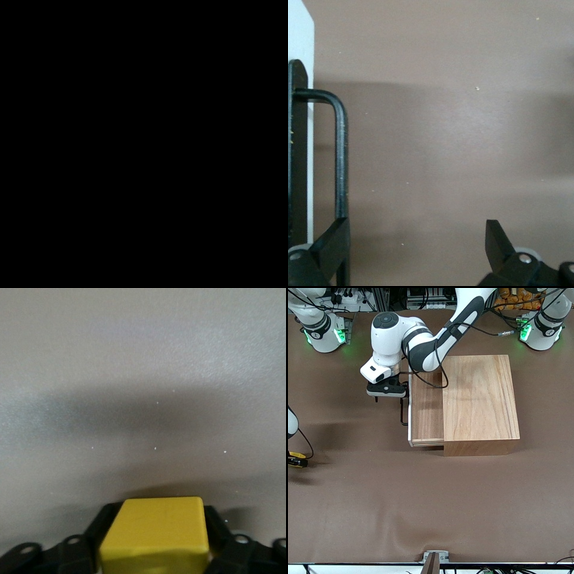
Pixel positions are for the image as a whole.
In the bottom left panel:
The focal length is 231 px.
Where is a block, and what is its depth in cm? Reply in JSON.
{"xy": [155, 537], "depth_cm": 11.2}
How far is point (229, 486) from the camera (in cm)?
14.7
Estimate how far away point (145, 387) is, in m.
0.138
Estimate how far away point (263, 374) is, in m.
0.133
